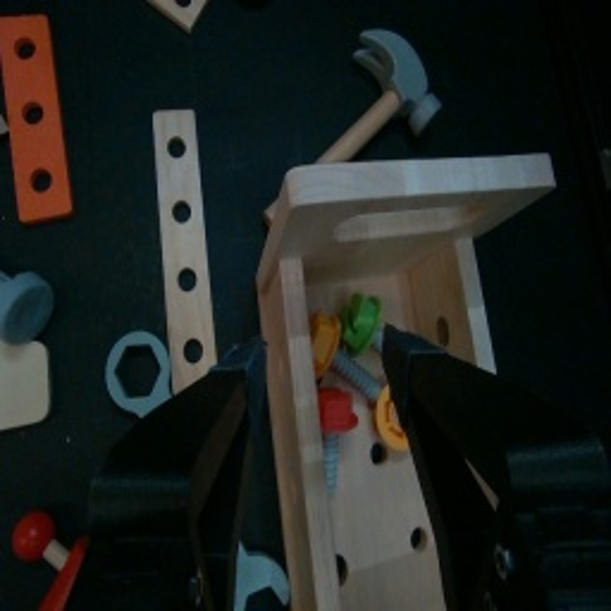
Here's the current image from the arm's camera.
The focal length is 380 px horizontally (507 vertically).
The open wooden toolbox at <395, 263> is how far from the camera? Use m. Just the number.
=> 0.225
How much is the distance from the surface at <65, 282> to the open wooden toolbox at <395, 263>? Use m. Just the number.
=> 0.196
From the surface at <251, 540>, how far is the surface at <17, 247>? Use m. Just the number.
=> 0.189
